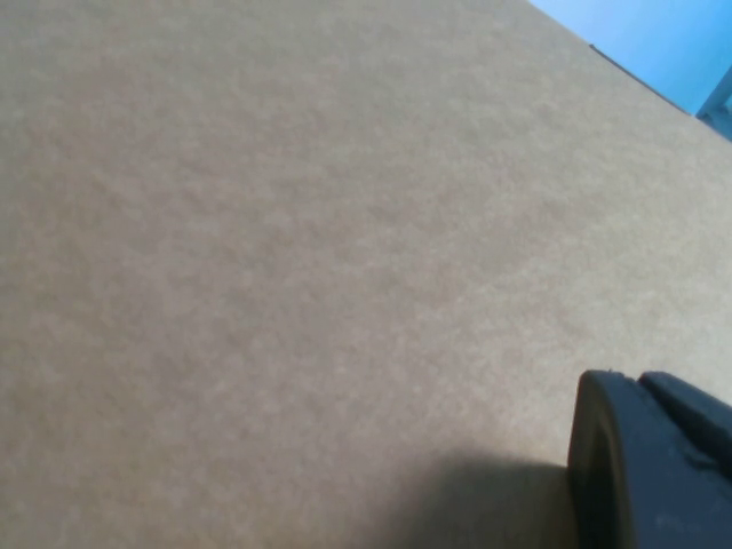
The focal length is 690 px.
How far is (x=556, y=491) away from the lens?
0.116m

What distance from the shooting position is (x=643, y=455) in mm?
89

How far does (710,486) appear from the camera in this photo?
0.270ft

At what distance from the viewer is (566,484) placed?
0.119 meters

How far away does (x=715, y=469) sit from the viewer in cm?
8.6

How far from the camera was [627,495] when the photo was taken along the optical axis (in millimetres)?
80

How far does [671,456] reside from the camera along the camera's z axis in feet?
0.291

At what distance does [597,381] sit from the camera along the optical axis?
114 millimetres

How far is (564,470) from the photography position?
121 millimetres
